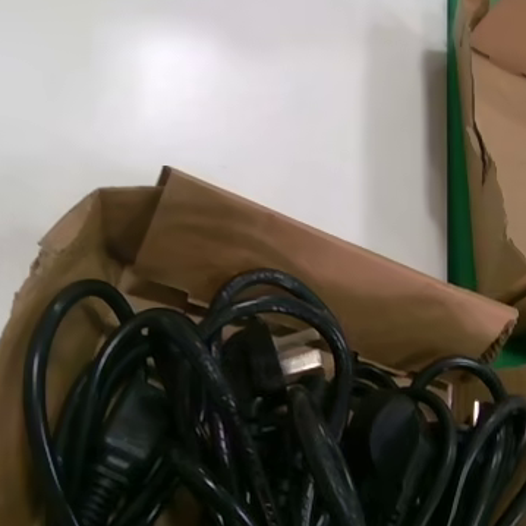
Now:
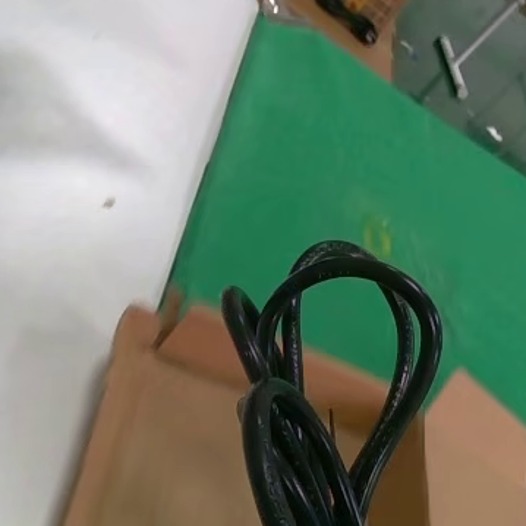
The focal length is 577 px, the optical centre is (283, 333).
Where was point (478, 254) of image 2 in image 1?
out of view
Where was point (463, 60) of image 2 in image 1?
out of view
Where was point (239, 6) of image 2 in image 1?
out of view
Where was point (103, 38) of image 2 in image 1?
out of view
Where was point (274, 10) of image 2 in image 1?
out of view
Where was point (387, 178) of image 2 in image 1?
out of view
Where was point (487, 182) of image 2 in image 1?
out of view
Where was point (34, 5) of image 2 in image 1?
out of view
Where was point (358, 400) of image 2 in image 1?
out of view
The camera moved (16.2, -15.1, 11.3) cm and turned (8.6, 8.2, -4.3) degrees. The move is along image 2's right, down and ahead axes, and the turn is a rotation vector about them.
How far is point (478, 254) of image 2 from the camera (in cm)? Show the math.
In image 1: out of view, so can't triangulate
Depth by eye ≈ 64.2 cm
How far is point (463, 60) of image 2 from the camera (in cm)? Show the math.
In image 1: out of view, so can't triangulate
Depth by eye ≈ 354.2 cm
